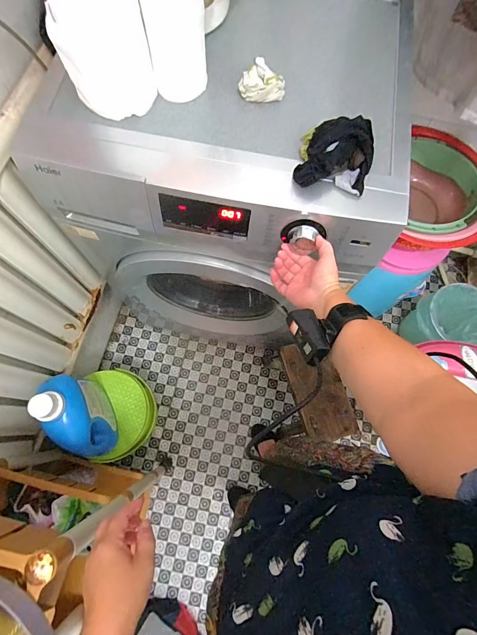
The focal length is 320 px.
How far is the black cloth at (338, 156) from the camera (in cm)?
46.9
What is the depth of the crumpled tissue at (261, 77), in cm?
51.5
